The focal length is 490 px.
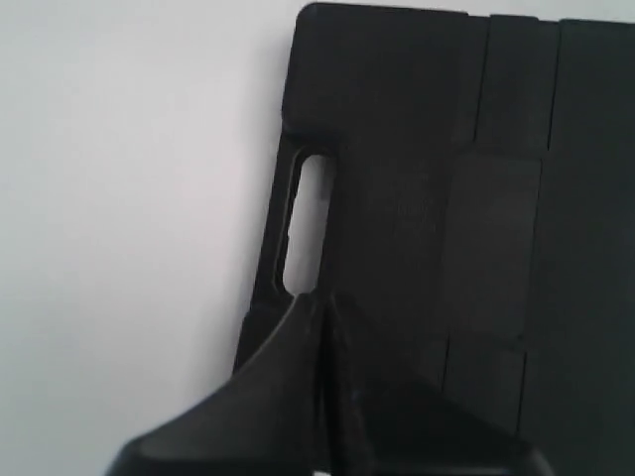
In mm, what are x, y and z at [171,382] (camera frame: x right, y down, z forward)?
(-98, 111, 331)

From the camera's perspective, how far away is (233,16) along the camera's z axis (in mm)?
359

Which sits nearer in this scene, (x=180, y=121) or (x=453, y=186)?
(x=453, y=186)

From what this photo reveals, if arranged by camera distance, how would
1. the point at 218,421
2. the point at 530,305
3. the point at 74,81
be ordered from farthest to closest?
1. the point at 74,81
2. the point at 530,305
3. the point at 218,421

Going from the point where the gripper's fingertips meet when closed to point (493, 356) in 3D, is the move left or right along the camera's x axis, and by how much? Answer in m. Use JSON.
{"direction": "right", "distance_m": 0.089}

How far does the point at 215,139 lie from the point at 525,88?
203 millimetres

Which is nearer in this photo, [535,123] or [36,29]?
[535,123]

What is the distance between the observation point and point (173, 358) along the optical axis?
1.092ft

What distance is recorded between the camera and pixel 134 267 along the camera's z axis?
1.133 feet

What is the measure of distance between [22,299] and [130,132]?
0.143 meters

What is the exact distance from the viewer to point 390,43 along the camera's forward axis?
0.282m

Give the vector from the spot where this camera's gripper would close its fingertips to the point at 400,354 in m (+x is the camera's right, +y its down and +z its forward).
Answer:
(0.043, 0.039, 0.140)

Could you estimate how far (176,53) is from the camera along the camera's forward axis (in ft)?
1.190

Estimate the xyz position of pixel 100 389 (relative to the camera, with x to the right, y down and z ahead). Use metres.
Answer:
(-0.147, 0.117, 0.337)

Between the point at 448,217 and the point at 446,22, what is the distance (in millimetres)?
111

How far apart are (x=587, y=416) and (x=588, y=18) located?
9.72 inches

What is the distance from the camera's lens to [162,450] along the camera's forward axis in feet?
0.174

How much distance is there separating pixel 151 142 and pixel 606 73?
0.953 feet

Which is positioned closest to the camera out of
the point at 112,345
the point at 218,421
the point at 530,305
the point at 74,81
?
the point at 218,421

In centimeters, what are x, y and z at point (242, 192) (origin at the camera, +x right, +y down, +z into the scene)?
(-5.2, -1.7, 34.1)

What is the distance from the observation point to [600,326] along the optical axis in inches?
9.78

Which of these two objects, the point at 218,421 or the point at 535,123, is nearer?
the point at 218,421

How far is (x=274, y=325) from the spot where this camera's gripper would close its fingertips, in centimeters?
15.7

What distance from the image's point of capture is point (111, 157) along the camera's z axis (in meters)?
0.359

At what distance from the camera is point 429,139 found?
273 mm

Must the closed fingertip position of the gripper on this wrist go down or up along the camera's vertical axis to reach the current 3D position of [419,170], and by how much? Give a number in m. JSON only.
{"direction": "up", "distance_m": 0.060}

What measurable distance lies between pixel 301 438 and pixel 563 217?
0.240 m
